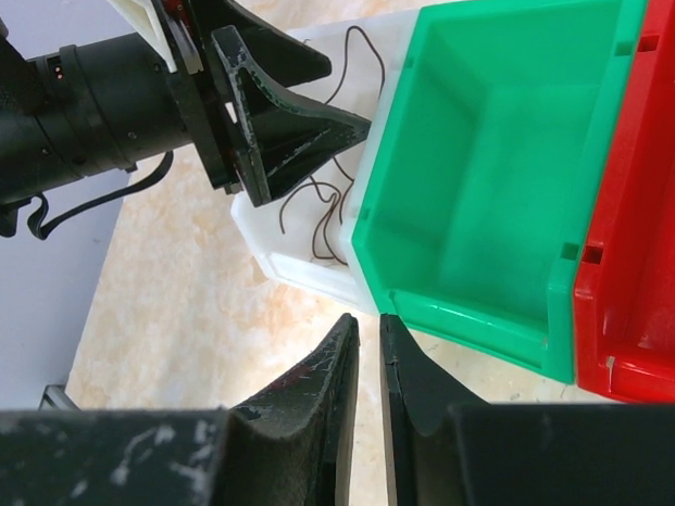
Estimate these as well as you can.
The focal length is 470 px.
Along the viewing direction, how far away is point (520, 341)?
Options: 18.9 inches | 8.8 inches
8.8 inches
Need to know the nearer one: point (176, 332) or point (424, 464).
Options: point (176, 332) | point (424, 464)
point (424, 464)
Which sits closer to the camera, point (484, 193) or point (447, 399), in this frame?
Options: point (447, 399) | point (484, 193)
point (447, 399)
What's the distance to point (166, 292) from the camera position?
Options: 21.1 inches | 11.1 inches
21.1 inches
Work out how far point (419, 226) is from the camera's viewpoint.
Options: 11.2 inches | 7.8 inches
11.2 inches
